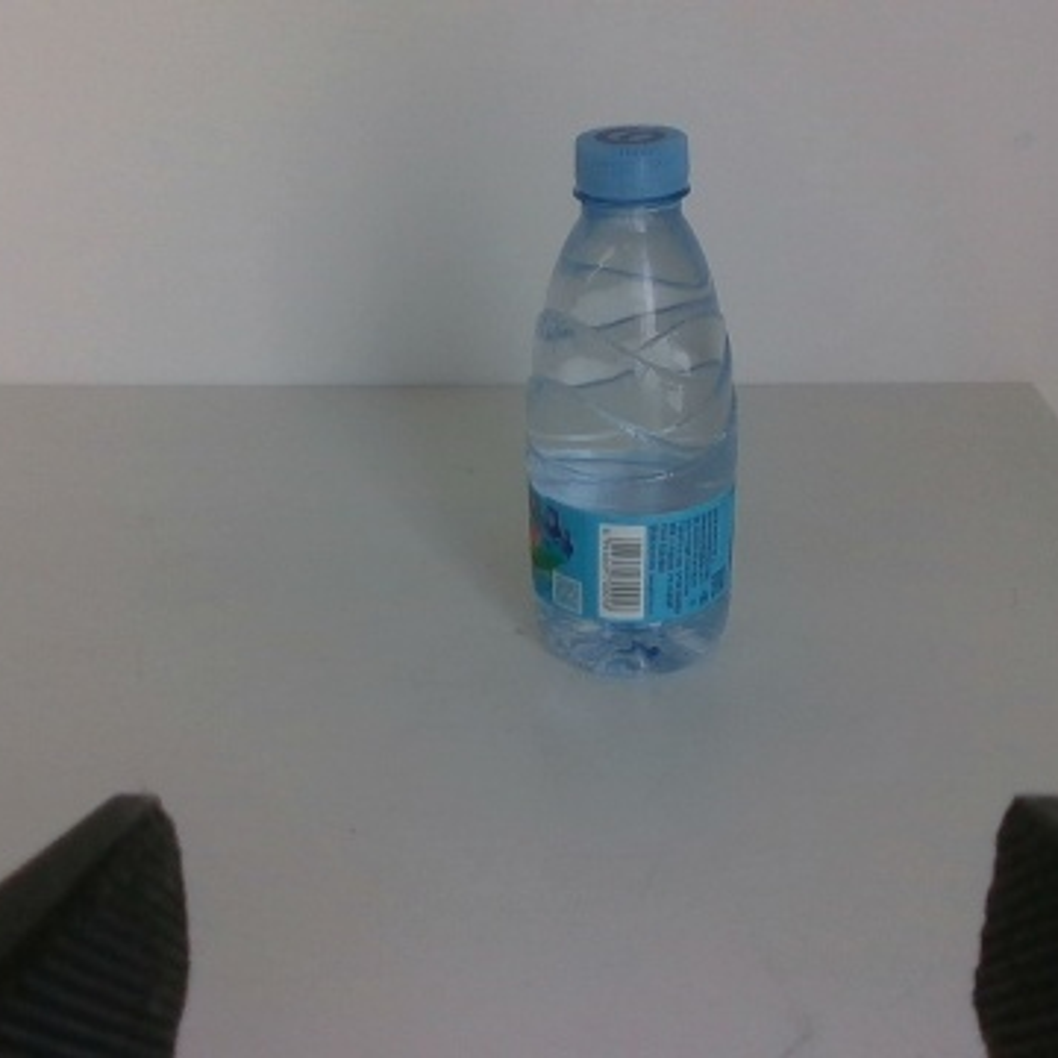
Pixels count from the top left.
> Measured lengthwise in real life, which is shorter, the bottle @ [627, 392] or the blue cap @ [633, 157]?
blue cap
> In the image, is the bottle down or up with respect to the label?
up
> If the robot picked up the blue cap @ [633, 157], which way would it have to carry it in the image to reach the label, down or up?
down
